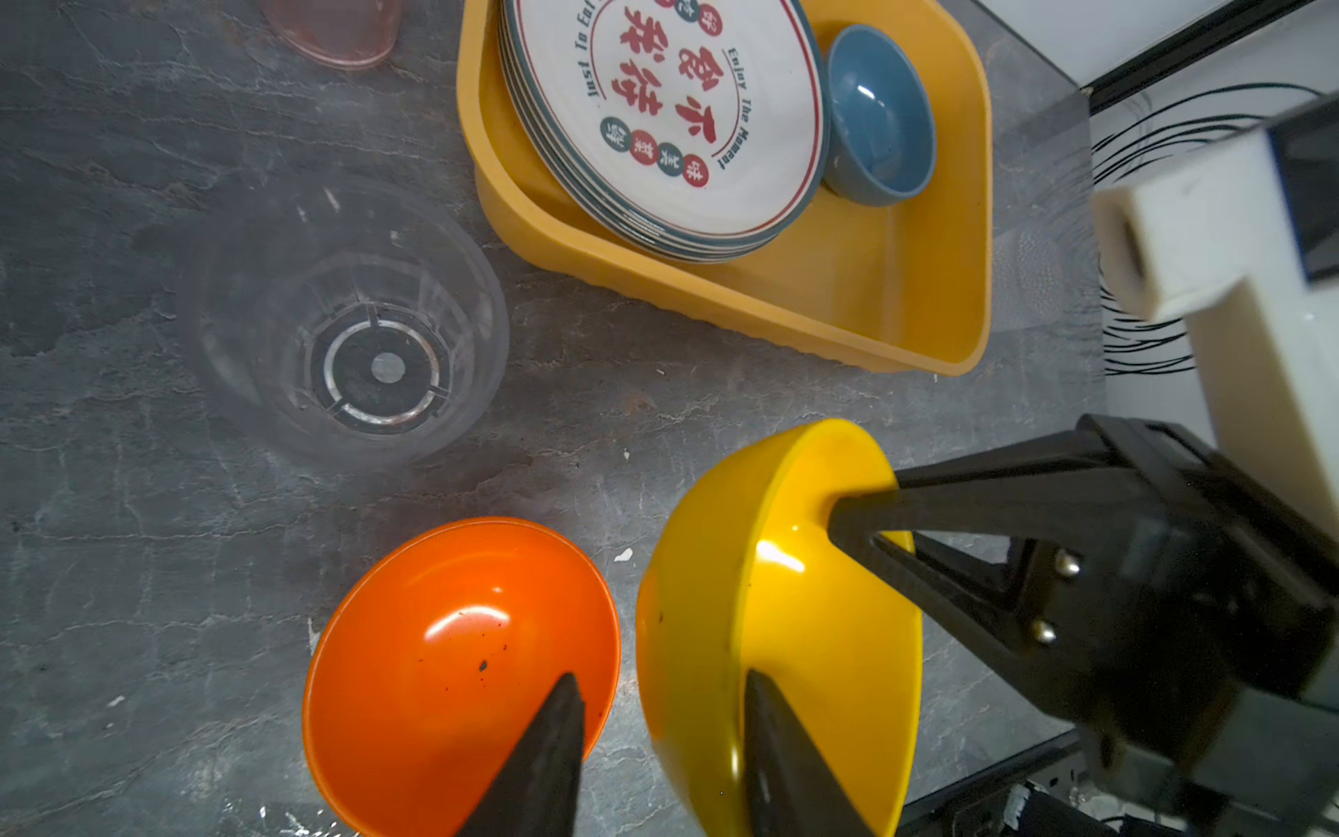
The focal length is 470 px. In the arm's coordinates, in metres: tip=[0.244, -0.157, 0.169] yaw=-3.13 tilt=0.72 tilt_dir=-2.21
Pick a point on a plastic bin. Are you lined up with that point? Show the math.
Plastic bin: at (867, 289)
Where the gripper would land if lowered vertically: (660, 696)
Gap right in the image ≈ 0.270 m
Gap up in the image ≈ 0.177 m
Image right, in the arm's axes = (cos(yaw), sin(yaw)) = (cos(-3.13), sin(-3.13)) = (-1.000, -0.012)
Image up, in the arm's axes = (-sin(yaw), cos(yaw)) = (0.012, -1.000)
Move = gap right × image right + gap up × image up = 0.270 × (-1.000, -0.012) + 0.177 × (0.012, -1.000) = (-0.268, -0.180) m
Target = tip + move = (0.244, -0.157) + (-0.268, -0.180) = (-0.024, -0.337) m
Length of the move = √((-0.268)² + (-0.180)²) = 0.323 m
Lined up (within 0.02 m)? 0.323 ≥ 0.02, so no
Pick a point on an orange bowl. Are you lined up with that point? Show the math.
Orange bowl: at (481, 612)
Where the gripper would land if lowered vertically: (660, 696)
Gap right in the image ≈ -0.013 m
Gap up in the image ≈ -0.021 m (as if seen from straight overhead; perspective puts the point's pixel above the landing spot)
Image right, in the arm's axes = (cos(yaw), sin(yaw)) = (cos(-3.13), sin(-3.13)) = (-1.000, -0.012)
Image up, in the arm's axes = (-sin(yaw), cos(yaw)) = (0.012, -1.000)
Move = gap right × image right + gap up × image up = -0.013 × (-1.000, -0.012) + (-0.021) × (0.012, -1.000) = (0.013, 0.021) m
Target = tip + move = (0.244, -0.157) + (0.013, 0.021) = (0.257, -0.136) m
Length of the move = √(0.013² + 0.021²) = 0.025 m
Lined up (within 0.02 m)? 0.025 ≥ 0.02, so no
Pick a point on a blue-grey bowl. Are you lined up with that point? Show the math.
Blue-grey bowl: at (881, 158)
Where the gripper would land if lowered vertically: (660, 696)
Gap right in the image ≈ 0.269 m
Gap up in the image ≈ 0.270 m
Image right, in the arm's axes = (cos(yaw), sin(yaw)) = (cos(-3.13), sin(-3.13)) = (-1.000, -0.012)
Image up, in the arm's axes = (-sin(yaw), cos(yaw)) = (0.012, -1.000)
Move = gap right × image right + gap up × image up = 0.269 × (-1.000, -0.012) + 0.270 × (0.012, -1.000) = (-0.266, -0.273) m
Target = tip + move = (0.244, -0.157) + (-0.266, -0.273) = (-0.022, -0.430) m
Length of the move = √((-0.266)² + (-0.273)²) = 0.381 m
Lined up (within 0.02 m)? 0.381 ≥ 0.02, so no
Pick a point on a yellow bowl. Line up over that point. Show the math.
Yellow bowl: at (848, 660)
Where the gripper would land if lowered vertically: (660, 696)
Gap right in the image ≈ 0.091 m
Gap up in the image ≈ -0.019 m (as if seen from straight overhead; perspective puts the point's pixel above the landing spot)
Image right, in the arm's axes = (cos(yaw), sin(yaw)) = (cos(-3.13), sin(-3.13)) = (-1.000, -0.012)
Image up, in the arm's axes = (-sin(yaw), cos(yaw)) = (0.012, -1.000)
Move = gap right × image right + gap up × image up = 0.091 × (-1.000, -0.012) + (-0.019) × (0.012, -1.000) = (-0.091, 0.018) m
Target = tip + move = (0.244, -0.157) + (-0.091, 0.018) = (0.153, -0.139) m
Length of the move = √((-0.091)² + 0.018²) = 0.093 m
Lined up before moving (within 0.02 m)? 0.093 ≥ 0.02, so no
